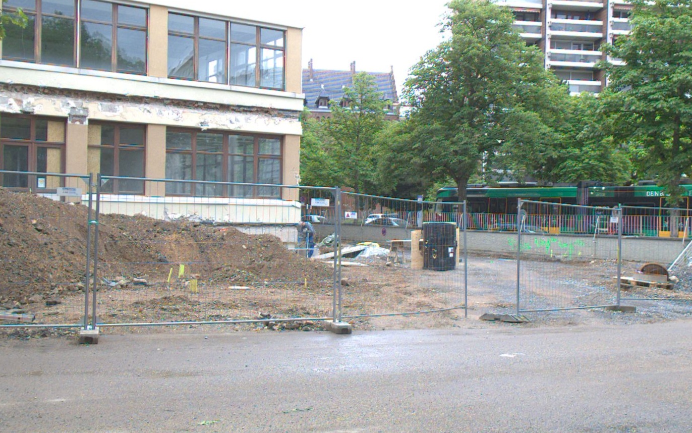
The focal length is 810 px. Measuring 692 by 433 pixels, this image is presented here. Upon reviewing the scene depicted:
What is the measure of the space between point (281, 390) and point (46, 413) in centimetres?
210

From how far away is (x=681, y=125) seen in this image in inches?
1412

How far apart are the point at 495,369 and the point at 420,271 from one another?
1640 cm

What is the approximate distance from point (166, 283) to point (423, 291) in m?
5.60

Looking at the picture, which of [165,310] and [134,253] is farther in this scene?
[134,253]

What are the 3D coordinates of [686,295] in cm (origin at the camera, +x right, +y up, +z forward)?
(756, -166, 1804)

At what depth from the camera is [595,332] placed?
1224 cm

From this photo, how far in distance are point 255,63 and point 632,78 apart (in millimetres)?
15345

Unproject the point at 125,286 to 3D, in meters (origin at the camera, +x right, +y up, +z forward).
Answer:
(-4.55, -1.38, 16.79)

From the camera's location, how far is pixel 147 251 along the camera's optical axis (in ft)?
64.1

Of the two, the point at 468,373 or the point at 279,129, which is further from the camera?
the point at 279,129

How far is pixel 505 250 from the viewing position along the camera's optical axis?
1424 inches

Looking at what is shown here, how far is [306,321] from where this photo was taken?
1241 cm

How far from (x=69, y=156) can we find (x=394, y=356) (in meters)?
21.9

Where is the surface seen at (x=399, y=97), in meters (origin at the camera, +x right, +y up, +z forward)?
(3.07, 6.49, 46.81)

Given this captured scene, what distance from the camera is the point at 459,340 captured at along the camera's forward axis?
11198 mm

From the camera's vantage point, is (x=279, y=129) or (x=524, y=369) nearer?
(x=524, y=369)

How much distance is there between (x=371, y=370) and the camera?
8824mm

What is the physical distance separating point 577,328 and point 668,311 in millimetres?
4085

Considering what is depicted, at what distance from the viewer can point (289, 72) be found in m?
33.6

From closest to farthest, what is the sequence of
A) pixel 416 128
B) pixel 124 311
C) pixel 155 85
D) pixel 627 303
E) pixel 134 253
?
pixel 124 311 → pixel 627 303 → pixel 134 253 → pixel 155 85 → pixel 416 128

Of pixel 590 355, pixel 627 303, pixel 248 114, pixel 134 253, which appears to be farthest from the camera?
pixel 248 114

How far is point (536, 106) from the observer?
43921 millimetres
